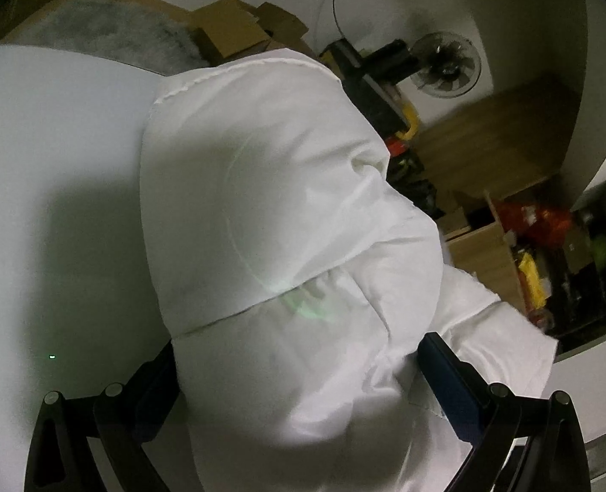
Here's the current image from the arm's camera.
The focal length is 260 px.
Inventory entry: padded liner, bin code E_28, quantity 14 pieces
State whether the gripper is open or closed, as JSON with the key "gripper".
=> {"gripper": "open"}
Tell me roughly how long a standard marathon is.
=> A standard marathon is about 42.2 kilometres long.
Give the depth of the fan at pixel [445, 71] relative to the camera. Roughly is fine. Say it as you would aloud.
=> One hundred five centimetres.
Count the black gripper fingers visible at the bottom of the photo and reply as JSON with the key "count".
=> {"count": 2}
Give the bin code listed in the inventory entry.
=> E_28
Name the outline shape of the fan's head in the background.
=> Round
Let me check the distance from the spot at [238, 288] to the fan at pixel [445, 71]. Roughly is fine. Say it as you would aloud.
=> One hundred fifty-eight centimetres.
